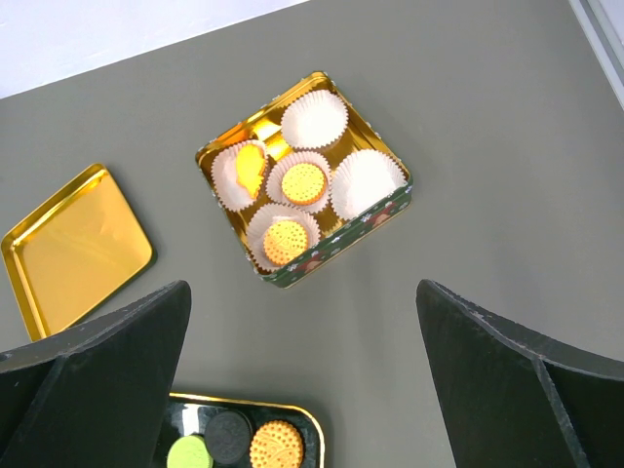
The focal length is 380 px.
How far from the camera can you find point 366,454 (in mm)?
331

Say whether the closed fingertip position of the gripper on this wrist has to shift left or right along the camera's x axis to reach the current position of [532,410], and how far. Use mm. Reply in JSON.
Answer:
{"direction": "right", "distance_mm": 46}

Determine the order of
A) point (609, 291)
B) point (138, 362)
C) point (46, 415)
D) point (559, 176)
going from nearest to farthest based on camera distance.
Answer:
point (46, 415), point (138, 362), point (609, 291), point (559, 176)

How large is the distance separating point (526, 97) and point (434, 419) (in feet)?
1.097

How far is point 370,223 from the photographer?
0.373 m

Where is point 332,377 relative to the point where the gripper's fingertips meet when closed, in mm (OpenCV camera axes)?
(24, 112, 208)

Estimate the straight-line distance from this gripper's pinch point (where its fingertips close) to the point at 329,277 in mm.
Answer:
241

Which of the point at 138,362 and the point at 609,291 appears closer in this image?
the point at 138,362

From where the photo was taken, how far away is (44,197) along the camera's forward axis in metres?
0.523

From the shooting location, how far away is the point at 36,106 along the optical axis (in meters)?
0.591

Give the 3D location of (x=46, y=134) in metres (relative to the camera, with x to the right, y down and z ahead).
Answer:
(-0.397, -0.154, 0.564)

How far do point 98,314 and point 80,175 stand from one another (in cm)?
19.2

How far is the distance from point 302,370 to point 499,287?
19.9 centimetres

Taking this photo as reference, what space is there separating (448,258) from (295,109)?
23.1 cm

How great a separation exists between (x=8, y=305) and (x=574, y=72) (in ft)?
2.336

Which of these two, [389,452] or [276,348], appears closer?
[389,452]

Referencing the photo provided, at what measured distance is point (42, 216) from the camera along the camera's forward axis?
20.05 inches

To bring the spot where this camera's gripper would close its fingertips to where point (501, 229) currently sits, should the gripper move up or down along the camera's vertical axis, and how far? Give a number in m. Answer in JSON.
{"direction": "up", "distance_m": 0.027}

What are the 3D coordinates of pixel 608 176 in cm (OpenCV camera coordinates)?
(27.9, -5.7, 35.4)

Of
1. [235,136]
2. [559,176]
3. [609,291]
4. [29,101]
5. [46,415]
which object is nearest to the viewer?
[46,415]

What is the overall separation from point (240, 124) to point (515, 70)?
30.4 cm

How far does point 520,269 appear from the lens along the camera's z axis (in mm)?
347

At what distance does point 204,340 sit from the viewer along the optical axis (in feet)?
1.311

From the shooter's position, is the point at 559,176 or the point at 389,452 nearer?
the point at 389,452

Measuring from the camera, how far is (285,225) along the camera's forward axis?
399mm

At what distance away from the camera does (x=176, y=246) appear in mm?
444

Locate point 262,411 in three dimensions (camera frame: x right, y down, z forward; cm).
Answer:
(-4.6, 16.2, 35.3)
